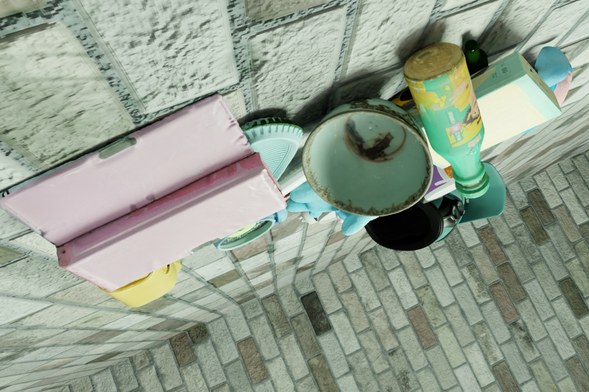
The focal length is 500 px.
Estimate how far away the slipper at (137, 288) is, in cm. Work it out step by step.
Edges: (102, 290), (180, 261)
Actual size parallel to the image plane ~ 14.1 cm
Apparent size = sqrt((180 - 102)**2 + (290 - 261)**2) = 83 px
Distance = focal length * actual size / apparent size = 500 * 14.1 / 83 = 84.9 cm
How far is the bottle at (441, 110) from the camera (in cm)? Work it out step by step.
Edges: (428, 45), (478, 196)
Actual size parallel to the image plane ~ 19.4 cm
Apparent size = sqrt((478 - 428)**2 + (196 - 45)**2) = 159 px
Distance = focal length * actual size / apparent size = 500 * 19.4 / 159 = 61.0 cm
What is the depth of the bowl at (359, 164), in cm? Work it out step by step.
Edges: (302, 158), (432, 159)
Actual size parallel to the image plane ~ 16.4 cm
Apparent size = sqrt((432 - 302)**2 + (159 - 158)**2) = 130 px
Distance = focal length * actual size / apparent size = 500 * 16.4 / 130 = 63.1 cm
